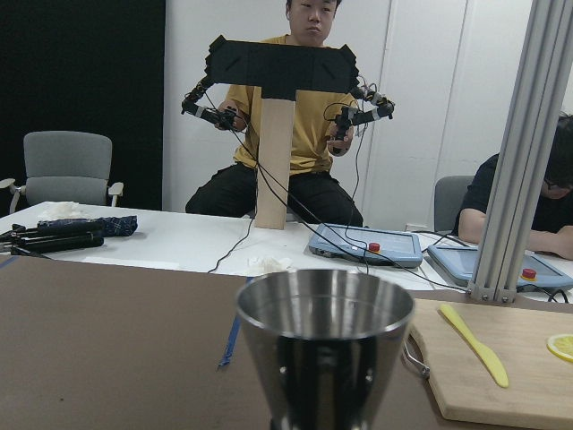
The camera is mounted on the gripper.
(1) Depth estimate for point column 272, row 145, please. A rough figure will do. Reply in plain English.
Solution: Close to 124 cm.
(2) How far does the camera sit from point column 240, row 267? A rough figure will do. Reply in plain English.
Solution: Somewhere near 99 cm.
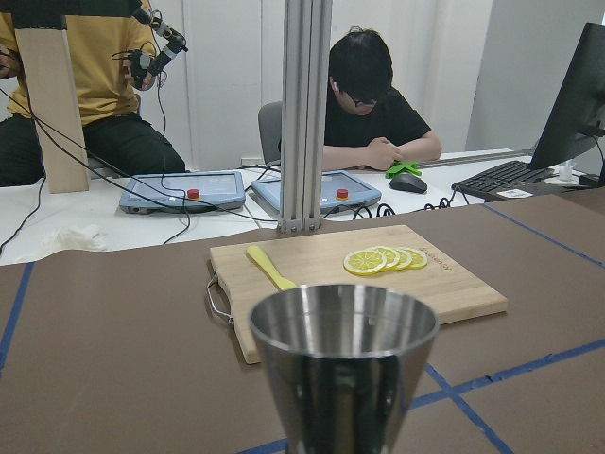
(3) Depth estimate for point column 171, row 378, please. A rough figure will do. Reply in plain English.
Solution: Close to 42 cm.
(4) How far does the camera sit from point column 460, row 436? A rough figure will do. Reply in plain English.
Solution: Somewhere near 37 cm.
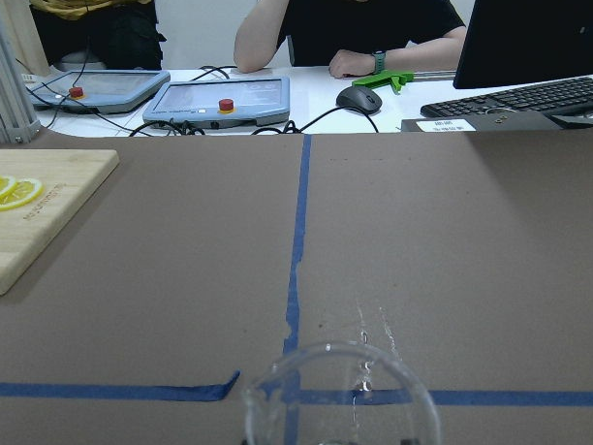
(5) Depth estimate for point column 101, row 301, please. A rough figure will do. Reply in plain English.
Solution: Close to 36 cm.
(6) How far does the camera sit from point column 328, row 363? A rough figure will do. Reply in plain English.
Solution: Somewhere near 28 cm.
